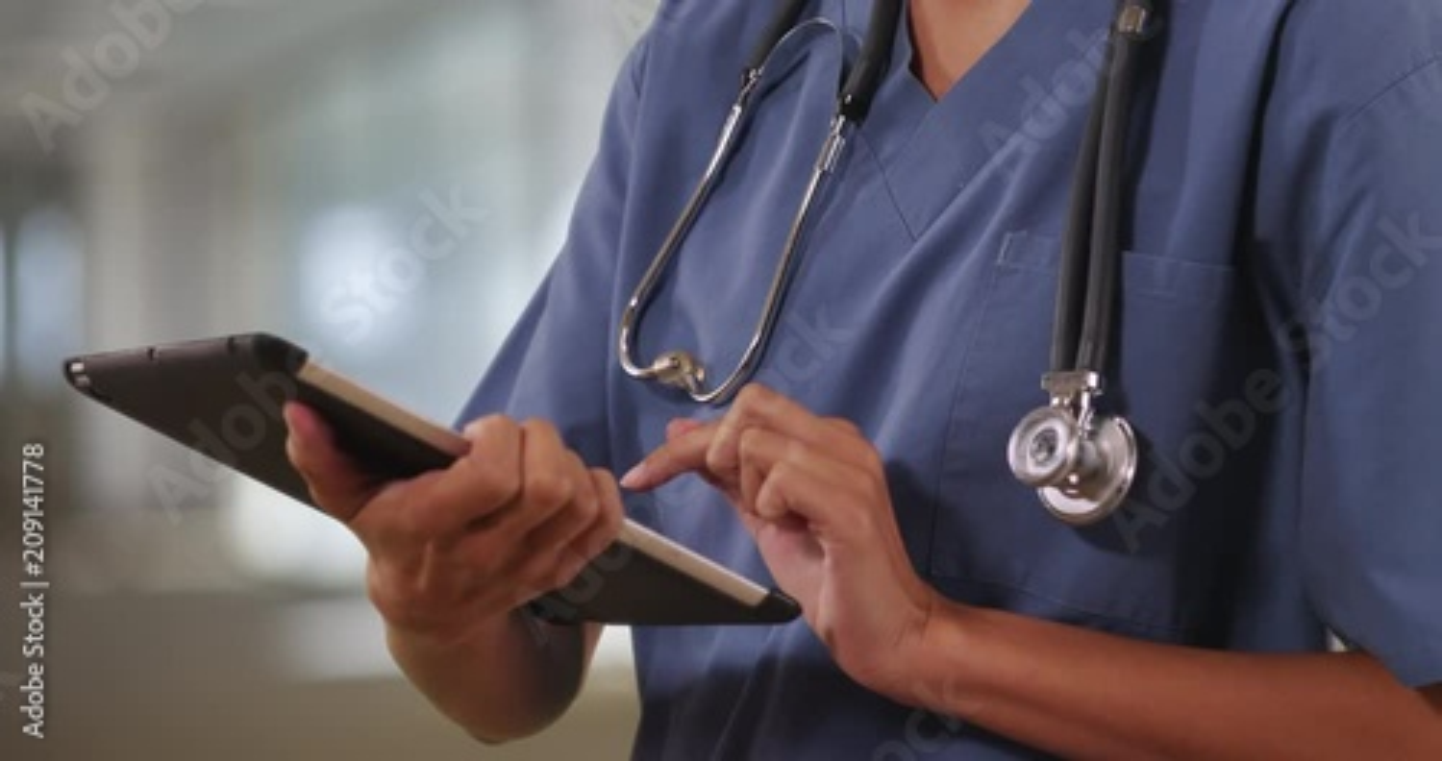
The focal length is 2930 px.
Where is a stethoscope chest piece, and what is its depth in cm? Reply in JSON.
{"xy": [1074, 451], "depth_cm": 114.8}
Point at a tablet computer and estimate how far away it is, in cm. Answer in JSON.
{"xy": [387, 445], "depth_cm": 108.9}
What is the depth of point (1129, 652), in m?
1.18
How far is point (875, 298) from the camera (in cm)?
129.6
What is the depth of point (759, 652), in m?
1.28
